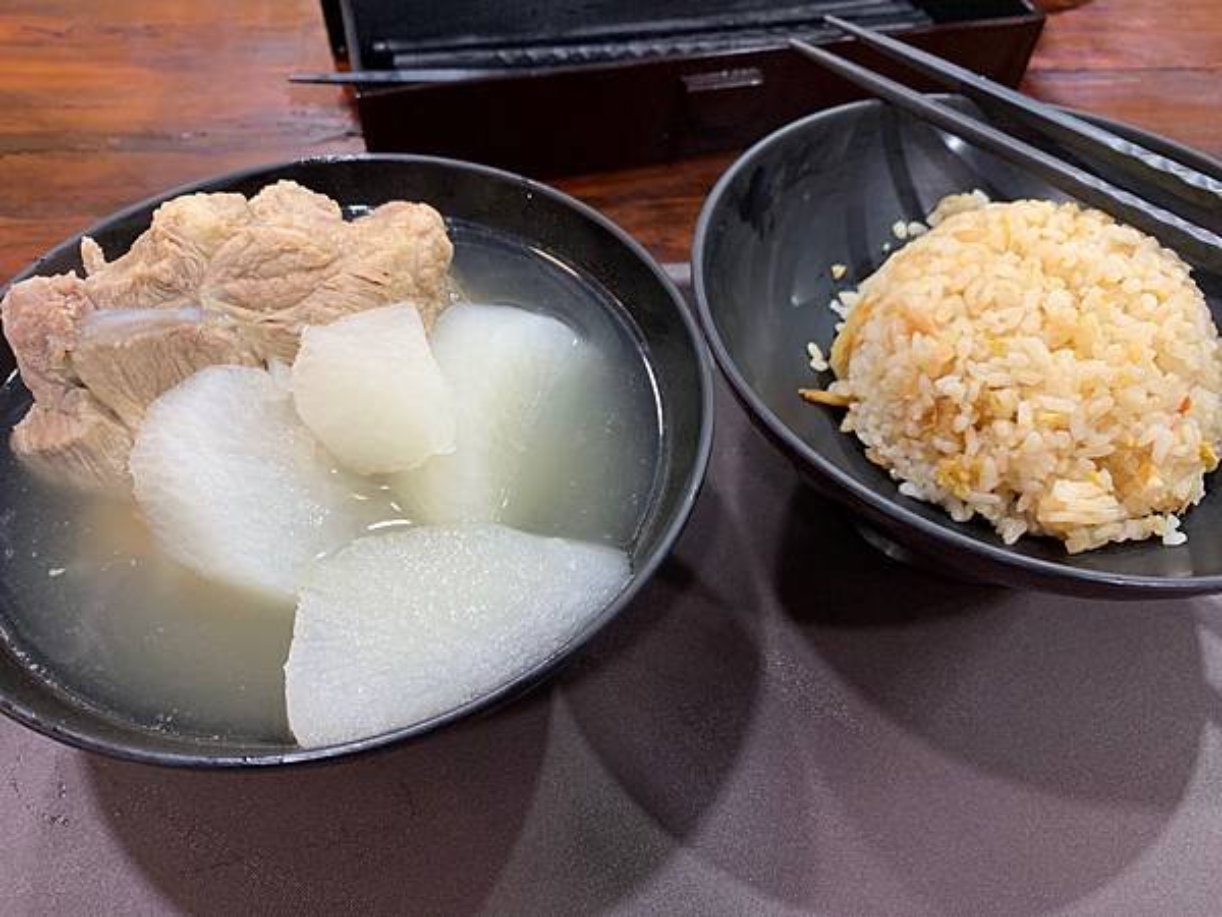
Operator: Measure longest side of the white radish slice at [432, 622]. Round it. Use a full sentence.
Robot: The maximum extent of the white radish slice at [432, 622] is roughly 7 centimetres.
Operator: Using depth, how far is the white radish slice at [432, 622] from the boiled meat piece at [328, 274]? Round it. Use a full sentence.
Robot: The white radish slice at [432, 622] and the boiled meat piece at [328, 274] are 9 centimetres apart.
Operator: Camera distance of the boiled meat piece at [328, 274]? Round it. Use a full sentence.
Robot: From the lens, the boiled meat piece at [328, 274] is about 32 centimetres away.
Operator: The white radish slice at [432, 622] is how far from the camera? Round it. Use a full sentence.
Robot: Relative to the camera, the white radish slice at [432, 622] sits at a depth of 28 centimetres.
